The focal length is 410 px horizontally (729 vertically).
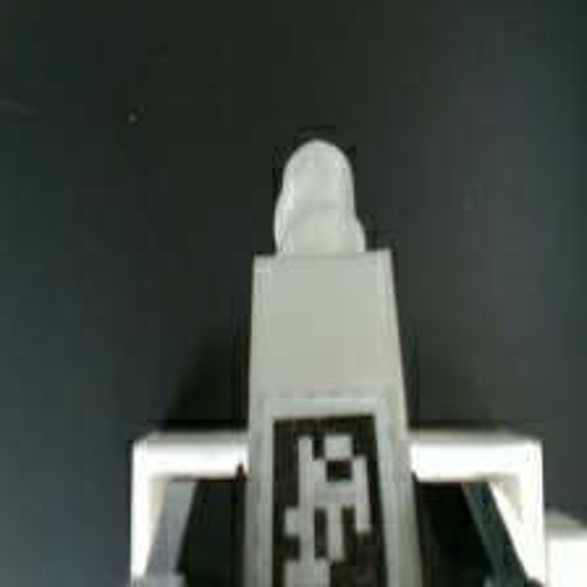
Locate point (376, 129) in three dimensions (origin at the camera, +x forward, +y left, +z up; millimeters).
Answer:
(208, -39, 45)

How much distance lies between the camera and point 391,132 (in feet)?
0.682

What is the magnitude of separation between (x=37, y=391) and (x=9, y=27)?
0.103 m

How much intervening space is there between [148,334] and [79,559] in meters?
0.066

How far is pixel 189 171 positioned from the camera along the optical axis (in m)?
0.204

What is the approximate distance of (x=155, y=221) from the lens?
20.2 centimetres

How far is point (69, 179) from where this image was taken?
0.202m

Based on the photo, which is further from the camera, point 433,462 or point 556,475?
point 556,475

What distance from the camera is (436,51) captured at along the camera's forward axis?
0.692ft

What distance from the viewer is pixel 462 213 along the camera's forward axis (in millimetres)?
207

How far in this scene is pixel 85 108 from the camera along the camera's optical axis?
20.4 cm

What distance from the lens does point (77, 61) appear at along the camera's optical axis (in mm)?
205

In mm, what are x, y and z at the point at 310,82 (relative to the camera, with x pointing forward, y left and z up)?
(208, -6, 58)

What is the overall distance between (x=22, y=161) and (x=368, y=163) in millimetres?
169

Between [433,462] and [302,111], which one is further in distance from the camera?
[302,111]

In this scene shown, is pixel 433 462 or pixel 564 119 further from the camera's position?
pixel 564 119

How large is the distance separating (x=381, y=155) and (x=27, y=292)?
176mm

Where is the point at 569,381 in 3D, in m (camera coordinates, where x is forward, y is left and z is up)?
(0.205, -0.134, -0.026)

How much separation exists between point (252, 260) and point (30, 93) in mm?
119

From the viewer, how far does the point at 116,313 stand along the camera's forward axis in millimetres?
199

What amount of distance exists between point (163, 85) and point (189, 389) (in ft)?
0.281
